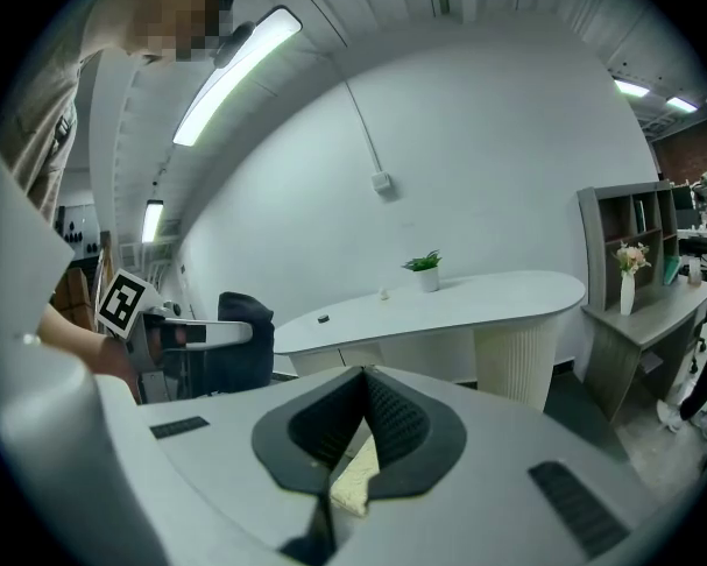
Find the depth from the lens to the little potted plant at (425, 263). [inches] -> 26.4 inches.
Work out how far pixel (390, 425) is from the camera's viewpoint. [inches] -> 2.9 inches.
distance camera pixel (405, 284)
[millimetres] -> 936 millimetres.
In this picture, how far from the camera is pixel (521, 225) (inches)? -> 24.5 inches.
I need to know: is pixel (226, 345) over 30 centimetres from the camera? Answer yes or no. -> No.
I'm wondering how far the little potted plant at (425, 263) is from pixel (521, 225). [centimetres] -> 55.3 centimetres.
